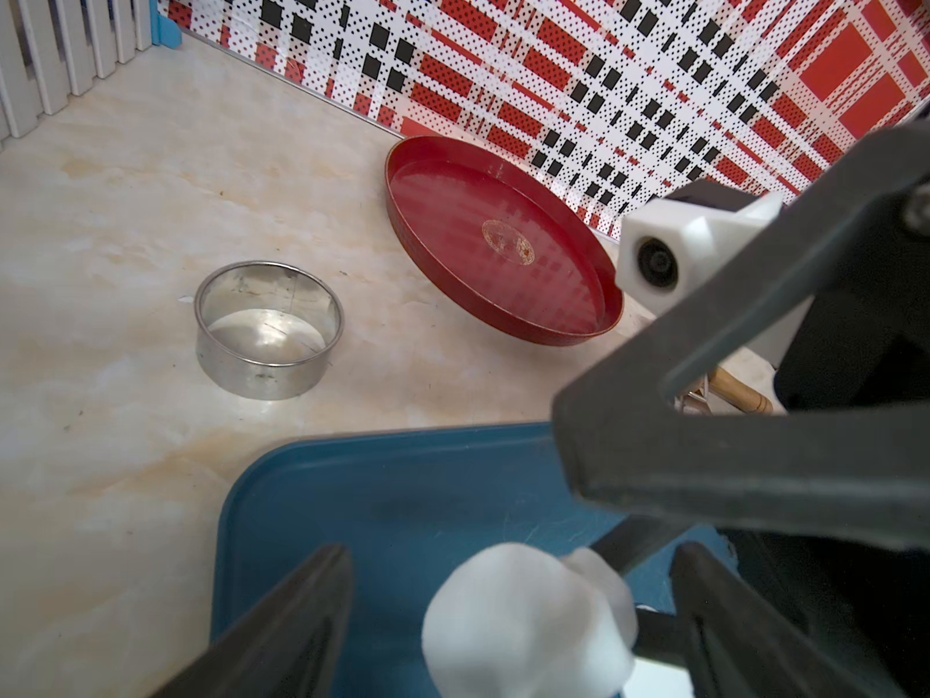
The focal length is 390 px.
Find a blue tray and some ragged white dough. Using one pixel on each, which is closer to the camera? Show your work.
Blue tray: at (418, 498), depth ~ 22.1 cm
Ragged white dough: at (530, 619), depth ~ 9.1 cm
Depths: 9.1 < 22.1
Closer: ragged white dough
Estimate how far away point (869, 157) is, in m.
0.06
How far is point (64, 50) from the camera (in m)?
0.25
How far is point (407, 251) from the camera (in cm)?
34.9
